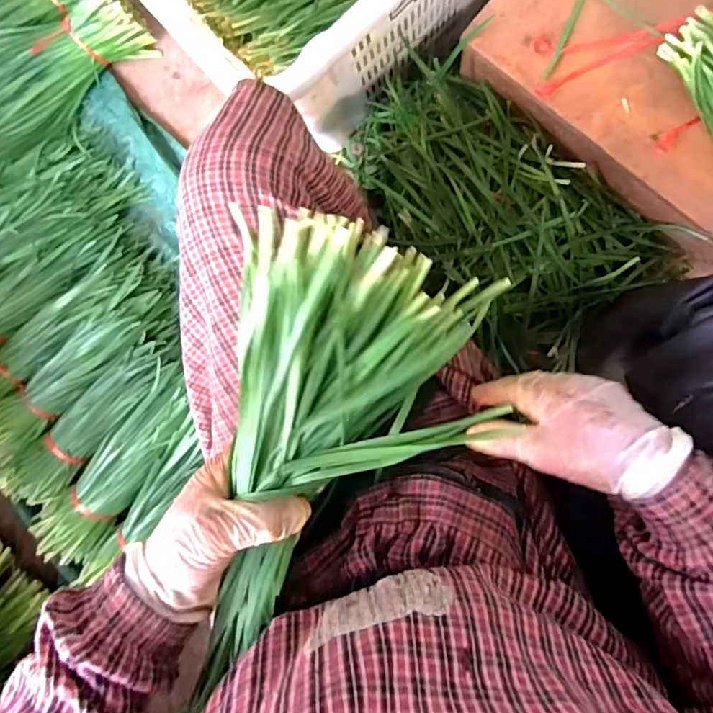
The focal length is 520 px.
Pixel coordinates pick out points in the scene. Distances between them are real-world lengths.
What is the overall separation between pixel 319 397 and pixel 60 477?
71.6 centimetres

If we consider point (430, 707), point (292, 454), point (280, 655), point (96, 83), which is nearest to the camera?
point (430, 707)

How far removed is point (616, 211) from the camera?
0.656 meters

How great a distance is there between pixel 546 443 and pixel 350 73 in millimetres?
469

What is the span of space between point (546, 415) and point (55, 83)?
0.924 meters

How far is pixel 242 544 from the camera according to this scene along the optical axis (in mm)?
354

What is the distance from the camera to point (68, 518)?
88.5cm

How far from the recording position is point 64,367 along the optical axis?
2.823ft

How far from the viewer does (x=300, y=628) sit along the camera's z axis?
0.348 m

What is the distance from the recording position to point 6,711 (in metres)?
0.350

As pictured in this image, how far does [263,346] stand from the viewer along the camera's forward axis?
1.063 feet

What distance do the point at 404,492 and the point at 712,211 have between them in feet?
1.385

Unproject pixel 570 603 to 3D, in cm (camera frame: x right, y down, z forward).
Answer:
(14.7, 16.2, 38.6)

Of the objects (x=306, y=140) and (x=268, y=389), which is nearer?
(x=268, y=389)

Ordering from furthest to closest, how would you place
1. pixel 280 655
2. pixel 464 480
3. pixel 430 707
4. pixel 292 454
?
pixel 464 480 > pixel 292 454 > pixel 280 655 > pixel 430 707

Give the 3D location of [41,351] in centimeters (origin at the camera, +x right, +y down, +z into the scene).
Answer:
(-50.0, -1.8, 85.9)

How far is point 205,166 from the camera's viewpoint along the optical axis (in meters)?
0.378

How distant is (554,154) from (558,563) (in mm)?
466

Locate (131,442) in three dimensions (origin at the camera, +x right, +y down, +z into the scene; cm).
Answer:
(-34.9, 12.2, 86.1)

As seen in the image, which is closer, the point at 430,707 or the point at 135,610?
the point at 430,707

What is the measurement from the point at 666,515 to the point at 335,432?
0.713 ft

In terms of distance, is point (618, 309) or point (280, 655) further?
point (618, 309)

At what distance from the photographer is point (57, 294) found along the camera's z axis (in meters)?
0.853
